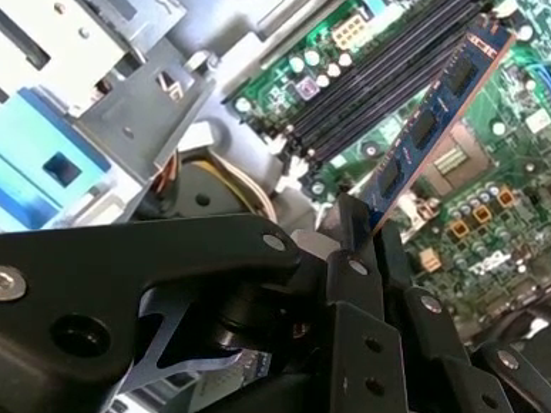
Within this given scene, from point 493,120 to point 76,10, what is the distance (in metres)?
0.251

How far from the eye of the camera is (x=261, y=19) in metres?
0.347

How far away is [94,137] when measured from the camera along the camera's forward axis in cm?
22.1

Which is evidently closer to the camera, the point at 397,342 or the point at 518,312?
the point at 397,342

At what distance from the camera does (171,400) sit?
28.9cm

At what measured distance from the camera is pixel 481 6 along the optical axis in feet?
1.026

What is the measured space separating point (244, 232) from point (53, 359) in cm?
4.9

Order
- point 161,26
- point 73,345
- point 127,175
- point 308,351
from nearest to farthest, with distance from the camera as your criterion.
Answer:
point 73,345
point 308,351
point 127,175
point 161,26

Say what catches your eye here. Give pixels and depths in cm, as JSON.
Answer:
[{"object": "ram", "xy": [432, 126], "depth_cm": 15.0}]

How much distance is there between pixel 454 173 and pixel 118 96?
0.702ft

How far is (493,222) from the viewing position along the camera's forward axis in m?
0.377

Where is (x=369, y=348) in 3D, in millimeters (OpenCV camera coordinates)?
(15, 23, 90)

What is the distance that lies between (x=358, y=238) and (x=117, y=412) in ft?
0.620

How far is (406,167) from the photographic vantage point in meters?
0.151

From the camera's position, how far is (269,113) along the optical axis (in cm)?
35.8

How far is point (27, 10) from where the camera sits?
0.652 ft

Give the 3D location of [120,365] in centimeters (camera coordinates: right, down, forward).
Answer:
(-1.9, 2.0, 7.1)

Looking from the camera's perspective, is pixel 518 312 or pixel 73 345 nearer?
pixel 73 345
